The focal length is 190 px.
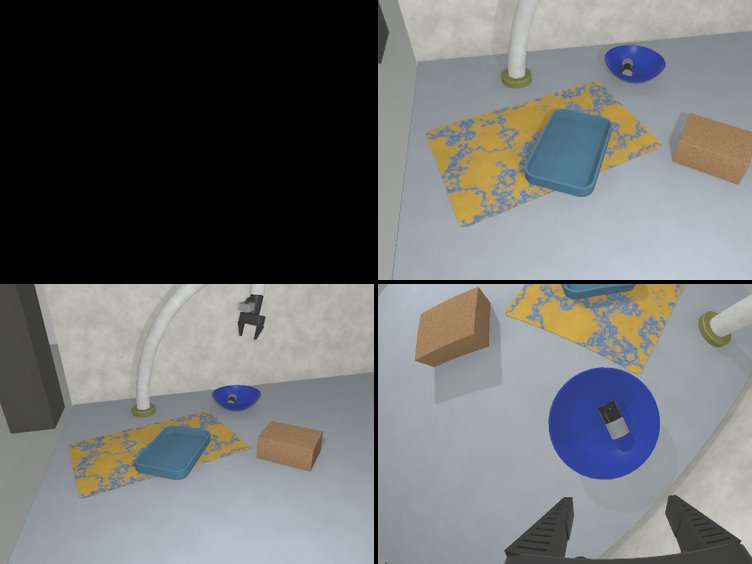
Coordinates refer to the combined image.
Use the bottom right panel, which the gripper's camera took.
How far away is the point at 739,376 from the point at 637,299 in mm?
306

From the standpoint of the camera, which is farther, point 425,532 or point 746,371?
point 425,532

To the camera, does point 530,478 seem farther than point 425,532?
No

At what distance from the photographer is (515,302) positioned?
0.356 metres

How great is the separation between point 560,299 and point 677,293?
0.269m

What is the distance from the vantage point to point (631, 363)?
1.123 feet

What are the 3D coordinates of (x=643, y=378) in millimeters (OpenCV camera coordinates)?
(148, -90, 343)

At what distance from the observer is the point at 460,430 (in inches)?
14.65

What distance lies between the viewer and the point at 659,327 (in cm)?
33.6

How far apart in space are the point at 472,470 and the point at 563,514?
0.351m

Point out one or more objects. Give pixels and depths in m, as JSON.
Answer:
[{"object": "box", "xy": [453, 328], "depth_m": 0.298}, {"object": "battery", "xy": [613, 419], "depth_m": 0.312}, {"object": "bowl", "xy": [589, 431], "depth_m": 0.349}]

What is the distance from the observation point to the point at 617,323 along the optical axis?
34.2cm

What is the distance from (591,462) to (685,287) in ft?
1.541

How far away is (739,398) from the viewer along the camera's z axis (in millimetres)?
354

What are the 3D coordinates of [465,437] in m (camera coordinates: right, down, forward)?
(-0.210, 0.022, 0.372)

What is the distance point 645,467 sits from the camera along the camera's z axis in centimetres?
34.7

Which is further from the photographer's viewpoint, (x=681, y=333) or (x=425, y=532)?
(x=425, y=532)

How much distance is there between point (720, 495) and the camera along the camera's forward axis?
232 millimetres
